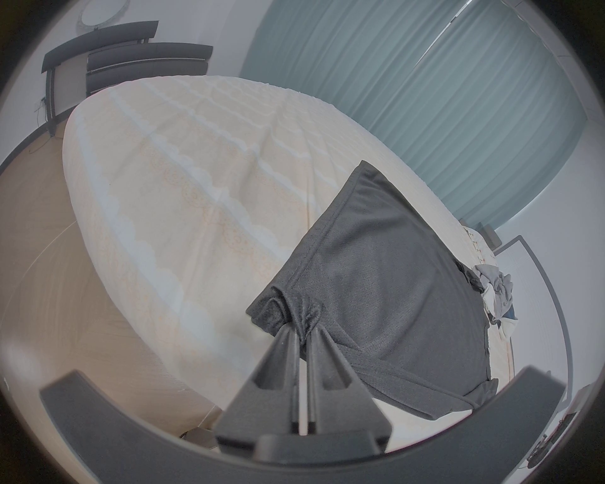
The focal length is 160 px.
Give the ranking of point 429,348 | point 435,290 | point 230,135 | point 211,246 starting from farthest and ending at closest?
point 435,290 > point 230,135 > point 429,348 > point 211,246

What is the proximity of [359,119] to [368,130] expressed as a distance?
0.421 ft

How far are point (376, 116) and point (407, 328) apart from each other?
5.393 feet

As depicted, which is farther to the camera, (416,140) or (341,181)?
(416,140)

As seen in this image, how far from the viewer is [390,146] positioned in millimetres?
1229

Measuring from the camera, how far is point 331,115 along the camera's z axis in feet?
2.092

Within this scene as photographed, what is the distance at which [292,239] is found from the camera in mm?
142

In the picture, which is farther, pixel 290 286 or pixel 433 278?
pixel 433 278

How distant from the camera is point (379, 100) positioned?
3.408ft

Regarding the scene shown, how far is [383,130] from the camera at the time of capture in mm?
1181

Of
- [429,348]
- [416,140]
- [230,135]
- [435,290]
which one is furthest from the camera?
[416,140]

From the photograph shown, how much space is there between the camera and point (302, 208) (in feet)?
0.558

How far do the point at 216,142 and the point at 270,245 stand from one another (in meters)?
0.148

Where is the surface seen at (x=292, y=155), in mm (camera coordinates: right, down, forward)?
(-13, -129, 224)

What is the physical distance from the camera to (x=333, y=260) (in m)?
0.146

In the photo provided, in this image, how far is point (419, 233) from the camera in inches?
11.63

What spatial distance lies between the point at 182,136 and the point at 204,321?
7.82 inches

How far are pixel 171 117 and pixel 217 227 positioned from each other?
20.4cm

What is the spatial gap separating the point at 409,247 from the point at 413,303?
106 millimetres

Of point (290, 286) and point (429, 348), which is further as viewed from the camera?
point (429, 348)

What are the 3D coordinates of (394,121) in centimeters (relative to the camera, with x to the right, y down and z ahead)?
(79.2, -104.2, 109.1)

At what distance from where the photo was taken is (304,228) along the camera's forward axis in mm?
156

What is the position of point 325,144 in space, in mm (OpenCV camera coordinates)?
(49, -207, 313)
